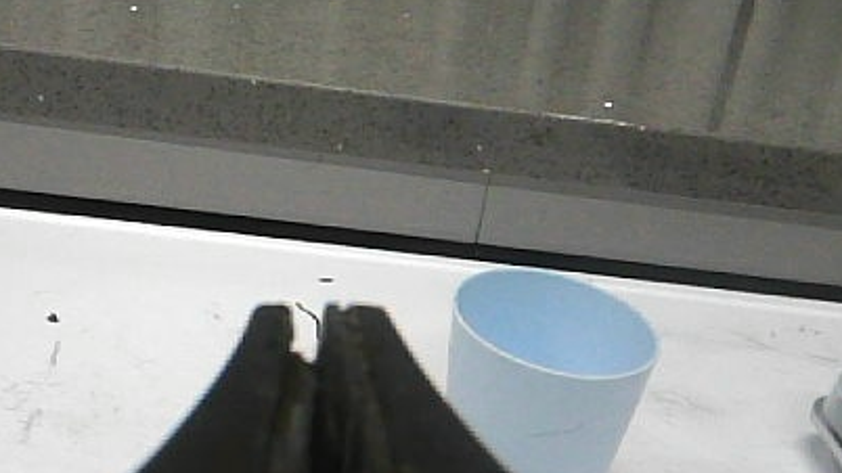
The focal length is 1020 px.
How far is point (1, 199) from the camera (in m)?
0.595
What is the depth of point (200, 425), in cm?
9.3
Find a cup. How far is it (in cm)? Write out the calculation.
Pixel: (547, 392)
Endpoints: (449, 346), (628, 424)
Size in pixels = sqrt((628 - 449)**2 + (424 - 346)**2) = 195 px
True size ~ 6.7 cm
Distance = focal length * true size / size in pixels = 1020 * 6.7 / 195 = 35.0 cm
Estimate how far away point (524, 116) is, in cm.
56.8
